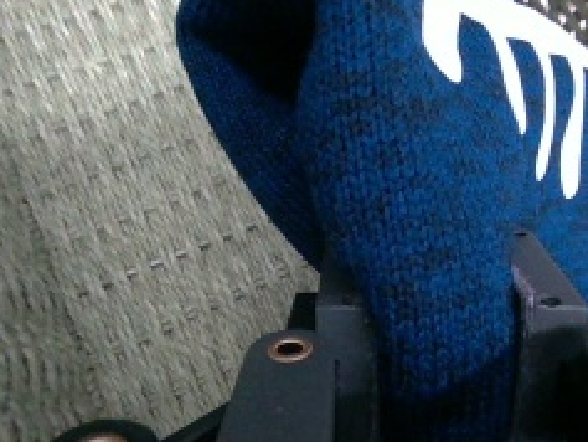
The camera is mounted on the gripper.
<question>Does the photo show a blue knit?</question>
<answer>Yes.</answer>
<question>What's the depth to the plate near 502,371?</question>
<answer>No plate in view, so I can't say.</answer>
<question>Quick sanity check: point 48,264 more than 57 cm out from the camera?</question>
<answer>No.</answer>
